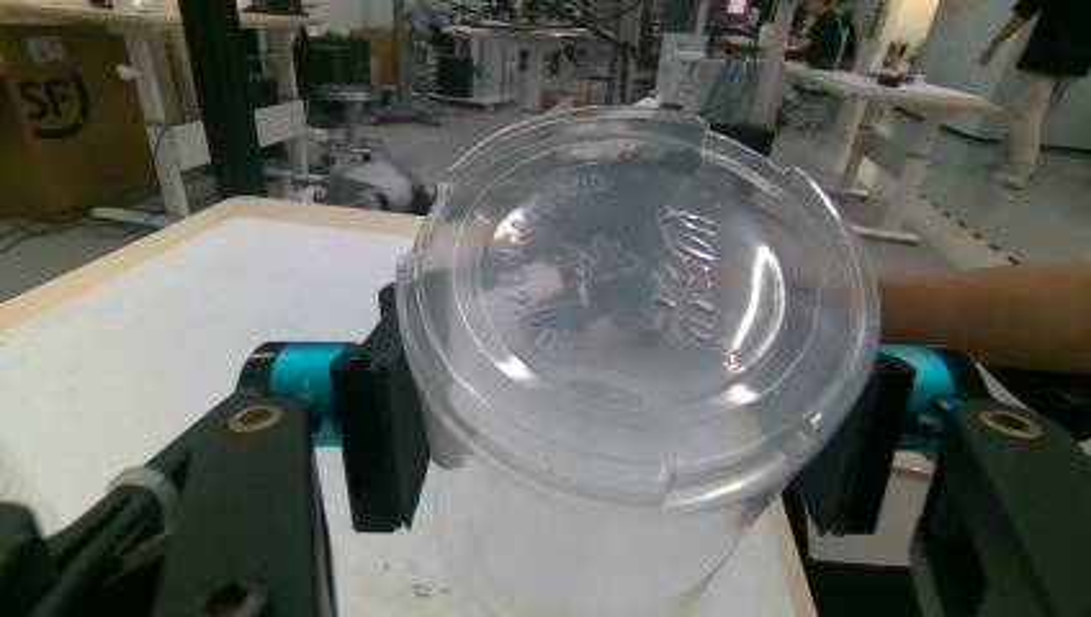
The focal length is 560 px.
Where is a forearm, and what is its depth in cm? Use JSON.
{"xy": [991, 314], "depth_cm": 35.1}
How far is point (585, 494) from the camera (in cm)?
6.9
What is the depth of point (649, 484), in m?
0.069
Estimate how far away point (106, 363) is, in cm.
35.8
